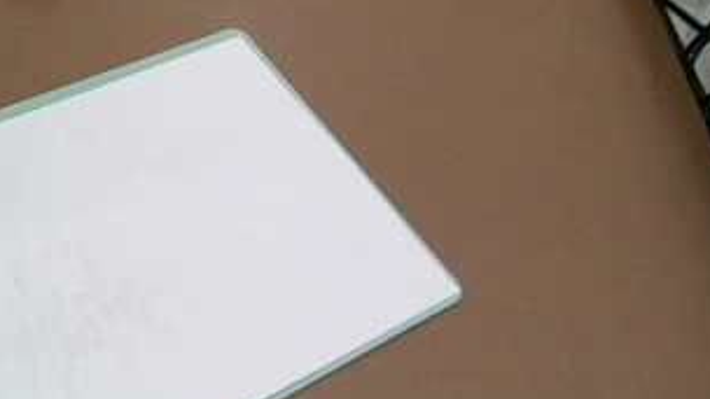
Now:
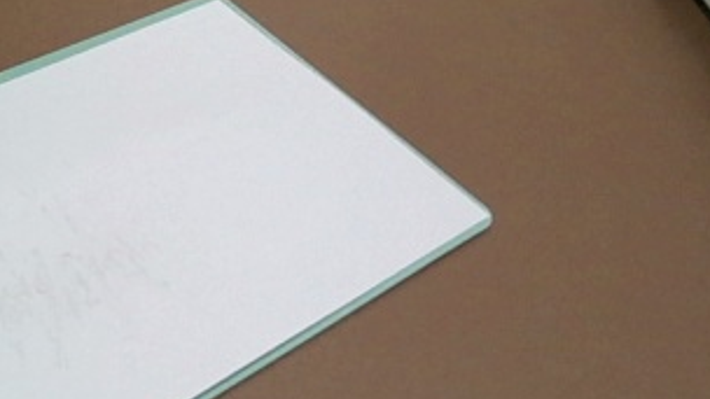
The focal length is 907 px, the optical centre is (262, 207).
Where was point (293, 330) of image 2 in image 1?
[273, 388]
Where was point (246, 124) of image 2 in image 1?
[253, 175]
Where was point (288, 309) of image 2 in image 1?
[271, 367]
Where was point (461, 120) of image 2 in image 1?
[449, 188]
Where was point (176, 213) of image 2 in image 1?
[181, 262]
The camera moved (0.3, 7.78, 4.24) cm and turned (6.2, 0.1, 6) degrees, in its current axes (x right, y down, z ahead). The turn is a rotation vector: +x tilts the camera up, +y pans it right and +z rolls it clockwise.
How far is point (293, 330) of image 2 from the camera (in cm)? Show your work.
In image 1: (273, 388)
Lens distortion: small
Corrected for the turn = (273, 388) rotated by (-6.2, -0.1, -6) degrees = (296, 490)
Shift in y = 490 - 330 = 160 px
Pixels from centre = 490 - 207 = 283 px
Depth = (focal length * move down - pixels from centre * move ahead) / shift = (907 * 7.78 - 283 * 4.24) / 160 = (7056.46 - 1199.92) / 160 = 5856.54 / 160 = 36.6 cm
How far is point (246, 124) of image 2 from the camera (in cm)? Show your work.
In image 1: (253, 175)
Lens distortion: small
Corrected for the turn = (253, 175) rotated by (-6.2, -0.1, -6) degrees = (253, 274)
Shift in y = 274 - 124 = 150 px
Pixels from centre = 274 - 207 = 67 px
Depth = (focal length * move down - pixels from centre * move ahead) / shift = (907 * 7.78 - 67 * 4.24) / 150 = (7056.46 - 284.08) / 150 = 6772.38 / 150 = 45.1 cm
